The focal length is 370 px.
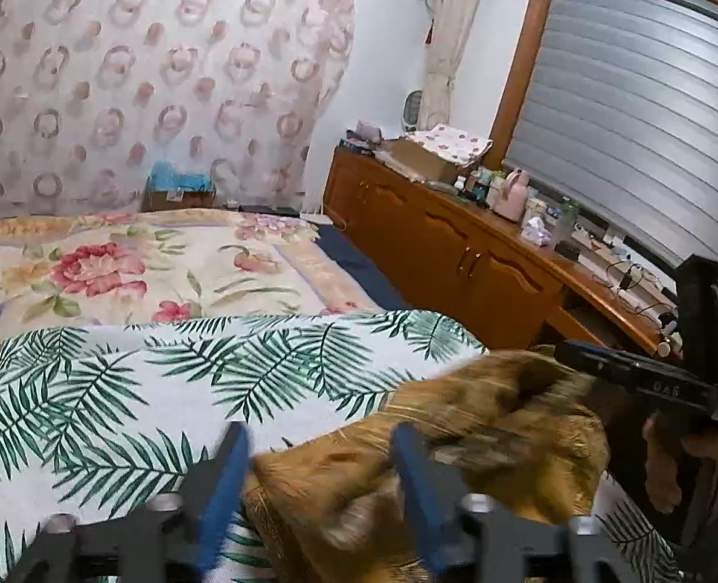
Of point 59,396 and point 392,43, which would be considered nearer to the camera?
point 59,396

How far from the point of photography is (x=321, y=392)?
11.39 inches

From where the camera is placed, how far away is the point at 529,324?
4.149ft

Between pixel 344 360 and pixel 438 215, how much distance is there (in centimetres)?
135.1

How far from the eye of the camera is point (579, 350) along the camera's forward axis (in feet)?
0.69

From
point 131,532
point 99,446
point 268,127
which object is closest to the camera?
point 131,532

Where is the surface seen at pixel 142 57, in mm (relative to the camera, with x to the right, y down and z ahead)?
(-938, -1130, 1269)

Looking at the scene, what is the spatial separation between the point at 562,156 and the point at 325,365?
1757mm

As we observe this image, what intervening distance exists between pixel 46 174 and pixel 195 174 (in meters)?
0.77

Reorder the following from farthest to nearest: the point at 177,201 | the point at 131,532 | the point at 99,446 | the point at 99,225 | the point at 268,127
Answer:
the point at 268,127 → the point at 177,201 → the point at 99,225 → the point at 99,446 → the point at 131,532

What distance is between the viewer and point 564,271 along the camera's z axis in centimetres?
120.1

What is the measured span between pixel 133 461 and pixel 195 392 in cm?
7.7

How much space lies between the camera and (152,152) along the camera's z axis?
1.54 meters

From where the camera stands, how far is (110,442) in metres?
0.19

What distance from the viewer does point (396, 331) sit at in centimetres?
39.4

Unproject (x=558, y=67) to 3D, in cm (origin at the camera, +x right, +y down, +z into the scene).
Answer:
(101.7, -116.1, 144.9)

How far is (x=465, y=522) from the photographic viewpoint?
68mm

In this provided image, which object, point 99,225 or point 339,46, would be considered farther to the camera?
point 339,46

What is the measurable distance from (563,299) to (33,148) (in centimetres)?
228.4

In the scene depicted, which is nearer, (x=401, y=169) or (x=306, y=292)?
(x=306, y=292)

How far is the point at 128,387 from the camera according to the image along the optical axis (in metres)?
0.23

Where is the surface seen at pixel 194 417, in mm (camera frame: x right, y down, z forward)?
(-114, 86, 232)

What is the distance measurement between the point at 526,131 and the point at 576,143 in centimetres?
29.2
